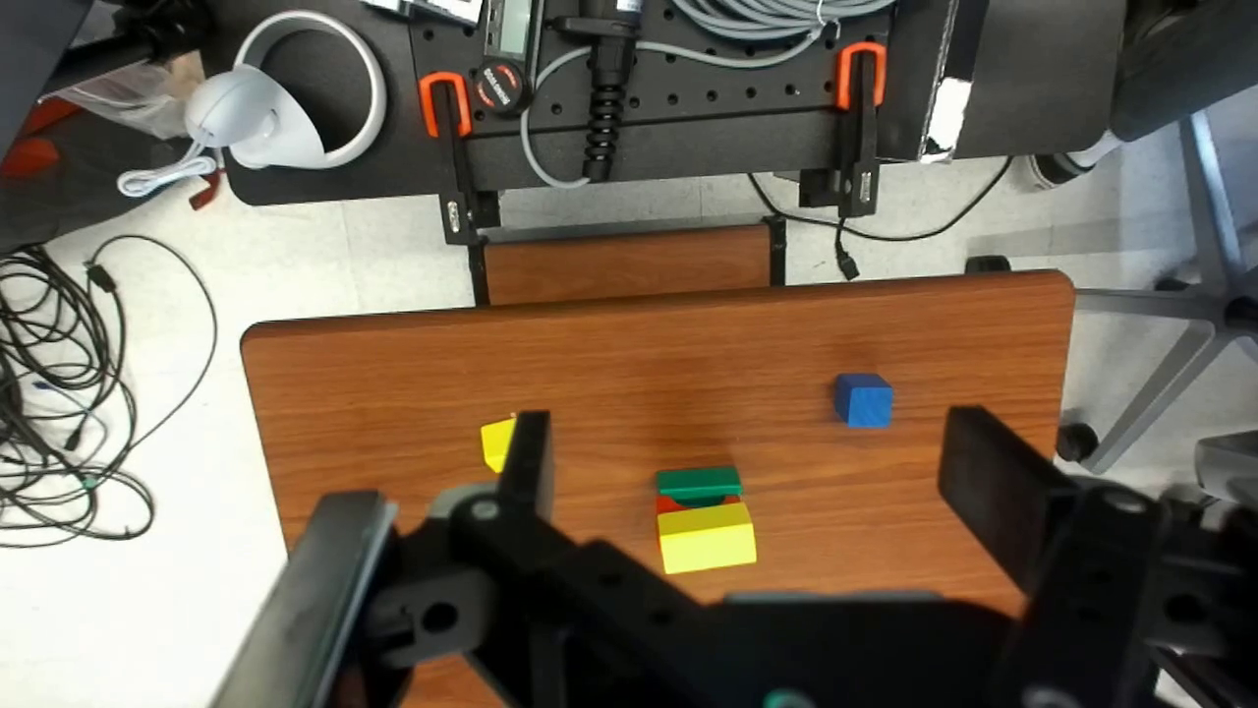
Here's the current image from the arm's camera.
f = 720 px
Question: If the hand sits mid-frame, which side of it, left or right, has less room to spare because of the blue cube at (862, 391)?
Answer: right

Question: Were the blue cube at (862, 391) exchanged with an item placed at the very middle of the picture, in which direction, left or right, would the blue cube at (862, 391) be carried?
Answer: left

